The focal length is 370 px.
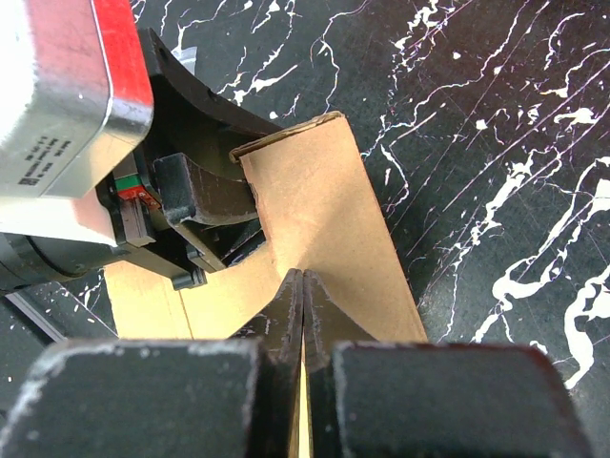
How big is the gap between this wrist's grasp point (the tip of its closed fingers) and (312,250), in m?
0.014

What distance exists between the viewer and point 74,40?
6.6 cm

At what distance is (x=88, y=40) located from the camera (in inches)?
2.68

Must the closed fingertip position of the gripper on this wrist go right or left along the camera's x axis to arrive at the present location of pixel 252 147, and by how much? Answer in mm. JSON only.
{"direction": "left", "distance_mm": 23}

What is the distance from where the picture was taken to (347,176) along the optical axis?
0.154 metres

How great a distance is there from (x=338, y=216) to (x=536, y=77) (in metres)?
0.170

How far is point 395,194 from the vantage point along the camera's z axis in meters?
0.238

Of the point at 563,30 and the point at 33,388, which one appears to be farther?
the point at 563,30

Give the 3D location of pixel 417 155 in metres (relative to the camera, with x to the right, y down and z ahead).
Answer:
(0.069, -0.050, 0.237)

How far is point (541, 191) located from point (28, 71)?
242 mm

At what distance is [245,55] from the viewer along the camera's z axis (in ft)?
0.891

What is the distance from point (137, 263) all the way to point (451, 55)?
0.732ft

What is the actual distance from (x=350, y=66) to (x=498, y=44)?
0.094 m

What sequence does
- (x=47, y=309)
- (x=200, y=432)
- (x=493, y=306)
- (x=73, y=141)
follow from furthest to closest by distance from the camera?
(x=47, y=309)
(x=493, y=306)
(x=73, y=141)
(x=200, y=432)

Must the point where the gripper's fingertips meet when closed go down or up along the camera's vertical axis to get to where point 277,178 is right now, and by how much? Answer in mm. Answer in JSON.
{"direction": "up", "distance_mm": 42}

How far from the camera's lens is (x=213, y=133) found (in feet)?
0.537

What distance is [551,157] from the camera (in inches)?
8.64

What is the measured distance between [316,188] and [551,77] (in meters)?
0.176

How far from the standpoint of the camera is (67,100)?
0.069 meters

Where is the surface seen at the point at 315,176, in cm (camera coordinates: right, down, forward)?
(0.3, -2.3, 15.7)

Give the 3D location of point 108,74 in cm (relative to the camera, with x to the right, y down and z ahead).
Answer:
(-3.9, -3.1, 7.2)

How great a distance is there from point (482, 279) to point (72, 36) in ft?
0.728

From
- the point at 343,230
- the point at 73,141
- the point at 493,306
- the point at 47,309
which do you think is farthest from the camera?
the point at 47,309

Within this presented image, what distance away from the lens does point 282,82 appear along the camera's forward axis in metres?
0.263

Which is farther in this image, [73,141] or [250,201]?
[250,201]

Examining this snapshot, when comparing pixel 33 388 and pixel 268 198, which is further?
pixel 268 198

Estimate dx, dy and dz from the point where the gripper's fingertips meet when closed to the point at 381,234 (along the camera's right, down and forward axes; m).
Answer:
(0.031, -0.019, 0.000)
